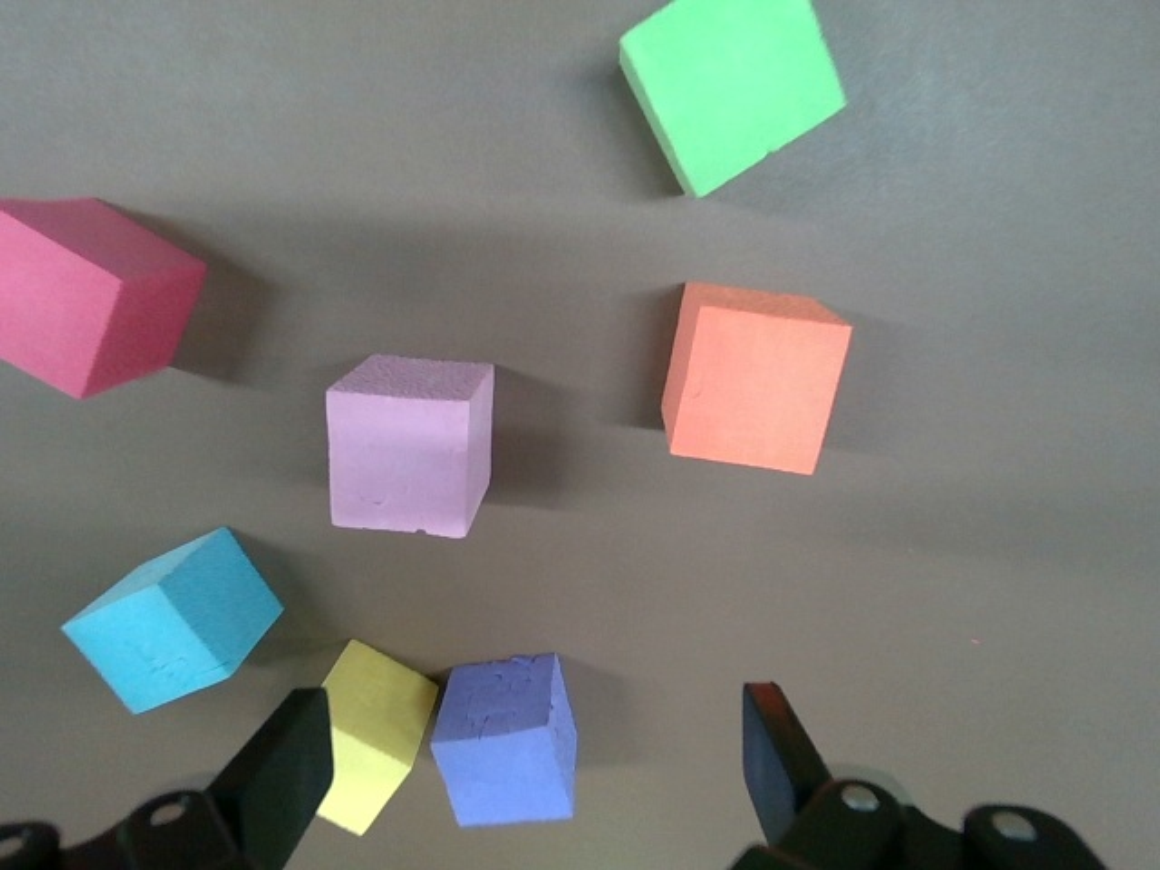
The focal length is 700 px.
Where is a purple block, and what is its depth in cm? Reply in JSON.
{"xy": [506, 736], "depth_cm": 34.4}
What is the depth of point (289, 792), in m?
0.13
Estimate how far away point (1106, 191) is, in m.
0.29
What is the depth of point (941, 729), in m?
0.40
